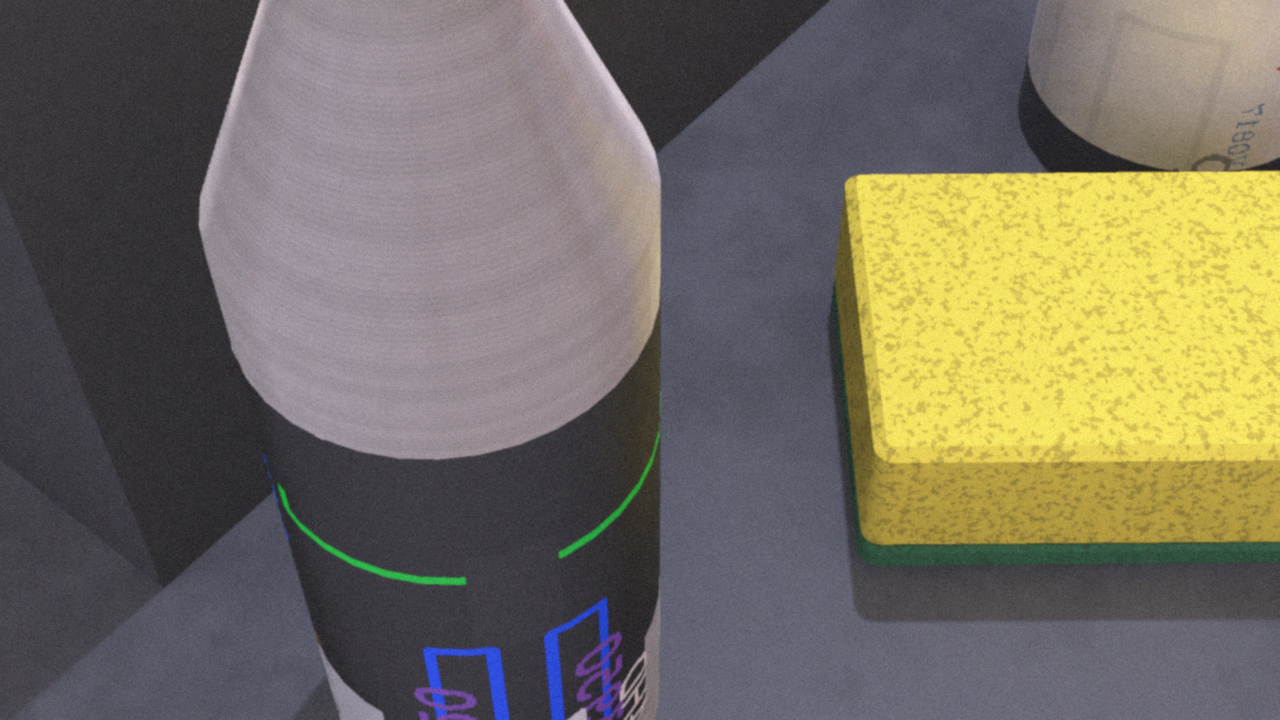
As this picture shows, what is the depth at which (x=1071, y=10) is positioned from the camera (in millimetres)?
359

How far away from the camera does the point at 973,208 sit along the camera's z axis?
0.333 m

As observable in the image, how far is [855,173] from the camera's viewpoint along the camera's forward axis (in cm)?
38.9

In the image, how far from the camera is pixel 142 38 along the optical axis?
0.817 feet

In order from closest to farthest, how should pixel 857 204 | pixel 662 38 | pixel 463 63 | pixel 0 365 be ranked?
pixel 463 63, pixel 0 365, pixel 857 204, pixel 662 38

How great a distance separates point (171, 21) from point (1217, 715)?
8.16 inches

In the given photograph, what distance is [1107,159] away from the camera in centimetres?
37.3

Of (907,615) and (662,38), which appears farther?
(662,38)

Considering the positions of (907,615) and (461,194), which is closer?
(461,194)

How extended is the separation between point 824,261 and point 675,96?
0.051 meters

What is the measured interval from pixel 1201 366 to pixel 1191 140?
7.2cm

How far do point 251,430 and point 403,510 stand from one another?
0.110 metres

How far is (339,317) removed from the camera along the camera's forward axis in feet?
0.634

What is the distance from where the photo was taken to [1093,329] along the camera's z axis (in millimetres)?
313

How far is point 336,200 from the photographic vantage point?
187mm

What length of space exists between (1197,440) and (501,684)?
0.420 ft

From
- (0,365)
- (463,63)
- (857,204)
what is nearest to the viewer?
(463,63)

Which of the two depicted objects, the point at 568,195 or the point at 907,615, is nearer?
the point at 568,195

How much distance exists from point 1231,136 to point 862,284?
0.094 m

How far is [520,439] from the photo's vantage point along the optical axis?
0.686 ft

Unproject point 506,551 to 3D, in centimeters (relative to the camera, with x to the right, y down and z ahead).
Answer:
(-1.7, 2.5, 22.6)

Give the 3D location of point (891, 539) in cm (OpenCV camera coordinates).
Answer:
(4.5, 3.2, 31.5)

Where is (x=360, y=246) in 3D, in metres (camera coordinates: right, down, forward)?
(-0.030, -0.012, 0.189)
